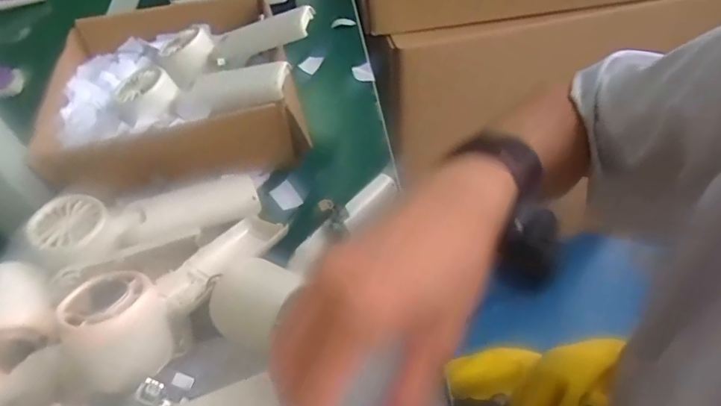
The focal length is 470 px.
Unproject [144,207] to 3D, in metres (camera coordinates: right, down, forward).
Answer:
(-0.170, 0.004, 0.373)

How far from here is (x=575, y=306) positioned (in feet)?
1.424

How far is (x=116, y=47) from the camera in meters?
0.506

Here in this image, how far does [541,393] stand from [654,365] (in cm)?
10.7

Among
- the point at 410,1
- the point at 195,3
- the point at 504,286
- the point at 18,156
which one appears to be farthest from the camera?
the point at 410,1

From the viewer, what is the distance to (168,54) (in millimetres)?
462

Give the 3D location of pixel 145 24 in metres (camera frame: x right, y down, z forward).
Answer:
(-0.229, -0.191, 0.505)

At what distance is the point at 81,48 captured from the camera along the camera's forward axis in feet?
1.603

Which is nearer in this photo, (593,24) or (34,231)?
(34,231)

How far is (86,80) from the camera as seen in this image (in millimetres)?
463

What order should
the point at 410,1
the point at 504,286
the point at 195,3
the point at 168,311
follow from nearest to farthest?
the point at 168,311
the point at 504,286
the point at 195,3
the point at 410,1

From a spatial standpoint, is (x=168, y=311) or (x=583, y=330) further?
(x=583, y=330)

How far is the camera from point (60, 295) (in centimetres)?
32.4

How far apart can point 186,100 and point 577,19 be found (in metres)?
0.627

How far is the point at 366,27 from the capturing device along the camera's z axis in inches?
26.70

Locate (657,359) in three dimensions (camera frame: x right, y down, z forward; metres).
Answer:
(0.178, 0.094, 0.284)

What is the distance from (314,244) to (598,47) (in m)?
0.734

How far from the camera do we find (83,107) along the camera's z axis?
1.425 feet

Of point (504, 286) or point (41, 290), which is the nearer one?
point (41, 290)

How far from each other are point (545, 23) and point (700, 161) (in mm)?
542

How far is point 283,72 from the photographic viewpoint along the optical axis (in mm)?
408

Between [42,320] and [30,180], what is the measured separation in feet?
0.405

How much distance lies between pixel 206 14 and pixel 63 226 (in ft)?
0.915
